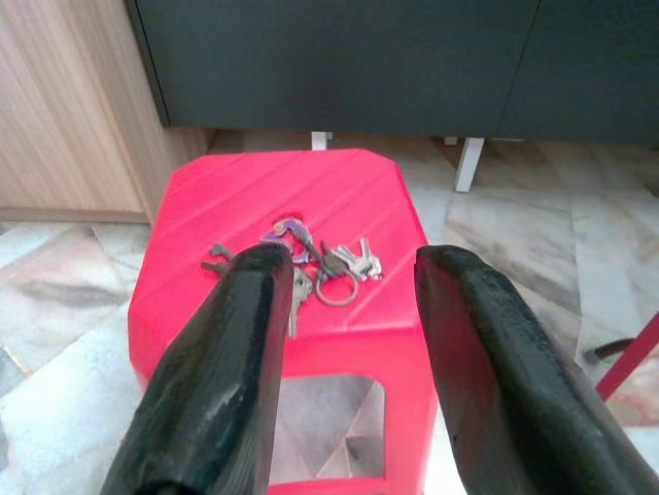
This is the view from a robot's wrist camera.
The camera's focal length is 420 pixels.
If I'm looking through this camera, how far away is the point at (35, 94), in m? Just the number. 0.769
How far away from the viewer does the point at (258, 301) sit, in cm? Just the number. 6.7
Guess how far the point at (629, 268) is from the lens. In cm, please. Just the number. 95.9
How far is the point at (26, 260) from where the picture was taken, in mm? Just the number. 973
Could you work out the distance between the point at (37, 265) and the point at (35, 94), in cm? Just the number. 40.3
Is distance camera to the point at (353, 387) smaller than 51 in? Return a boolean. True
